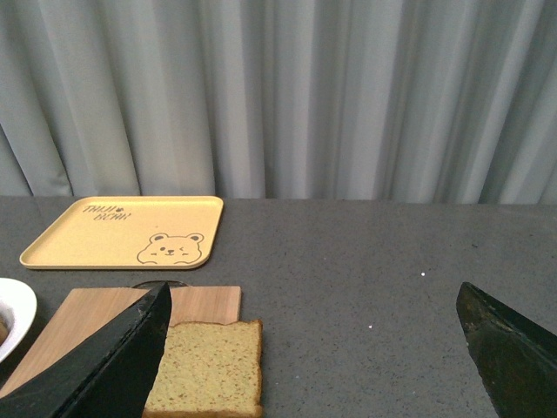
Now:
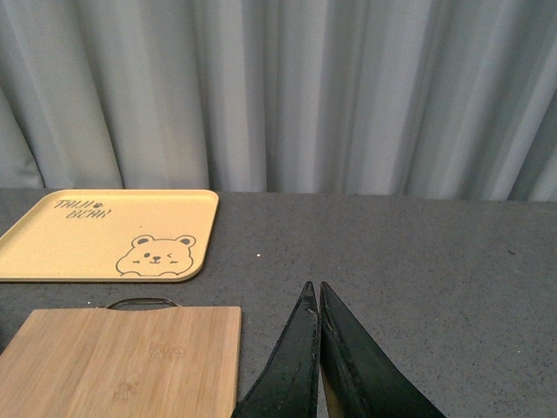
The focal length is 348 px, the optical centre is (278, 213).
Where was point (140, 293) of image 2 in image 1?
[158, 278]
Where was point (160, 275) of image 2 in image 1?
[174, 264]
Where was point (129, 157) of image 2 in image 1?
[146, 168]
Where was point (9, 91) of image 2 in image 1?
[48, 114]
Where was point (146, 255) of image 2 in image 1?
[162, 249]
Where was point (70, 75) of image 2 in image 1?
[100, 99]
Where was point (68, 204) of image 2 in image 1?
[94, 208]
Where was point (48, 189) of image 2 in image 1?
[76, 197]
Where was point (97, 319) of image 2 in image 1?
[124, 295]
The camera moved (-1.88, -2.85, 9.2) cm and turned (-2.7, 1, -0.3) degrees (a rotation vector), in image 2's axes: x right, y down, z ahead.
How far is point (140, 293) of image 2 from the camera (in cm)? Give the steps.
Same point in image 1: (158, 278)
Lens distortion: small
With the camera's turn undone = (158, 278) rotated by (2.7, -1, 0.3) degrees = (152, 261)
Parallax in y = 261 - 293 = -32 px
Pixels from centre = 261 - 213 = 48 px
Depth = (focal length * move down - pixels from centre * move ahead) / parallax = (348 * (-2.85) - 48 * 9.2) / (-32) = (-991.8 - 441.6) / (-32) = -1433.4 / (-32) = 44.8 cm
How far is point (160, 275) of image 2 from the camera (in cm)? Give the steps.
Same point in image 1: (174, 264)
Lens distortion: small
With the camera's turn undone = (174, 264) rotated by (2.7, -1, 0.3) degrees = (168, 247)
Parallax in y = 247 - 275 = -28 px
Pixels from centre = 247 - 213 = 34 px
Depth = (focal length * move down - pixels from centre * move ahead) / parallax = (348 * (-2.85) - 34 * 9.2) / (-28) = (-991.8 - 312.8) / (-28) = -1304.6 / (-28) = 46.6 cm
